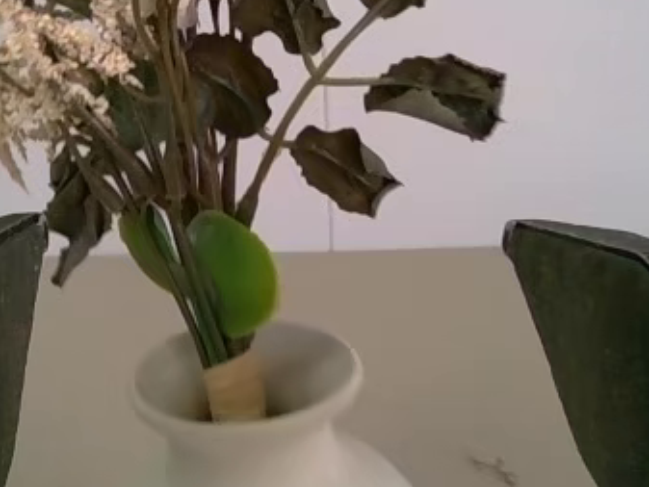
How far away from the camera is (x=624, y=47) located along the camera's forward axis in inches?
24.52

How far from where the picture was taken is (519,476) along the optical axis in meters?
0.36

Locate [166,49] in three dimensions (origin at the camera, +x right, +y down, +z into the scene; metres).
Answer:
(-0.032, -0.039, 0.149)

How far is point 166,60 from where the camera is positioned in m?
0.15

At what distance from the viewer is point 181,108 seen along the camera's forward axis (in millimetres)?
159

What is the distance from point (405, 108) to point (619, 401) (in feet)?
0.35

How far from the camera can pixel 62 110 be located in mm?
157

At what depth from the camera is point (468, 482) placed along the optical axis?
1.182 feet

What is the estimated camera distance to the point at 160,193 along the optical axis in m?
0.17

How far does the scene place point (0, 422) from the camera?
0.08 metres

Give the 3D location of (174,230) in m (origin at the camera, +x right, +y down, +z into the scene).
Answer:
(-0.035, -0.003, 0.174)

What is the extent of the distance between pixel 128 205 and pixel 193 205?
0.02 m

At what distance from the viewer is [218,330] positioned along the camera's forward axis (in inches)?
7.34

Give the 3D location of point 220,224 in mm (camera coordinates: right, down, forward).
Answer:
(-24, -5, 173)
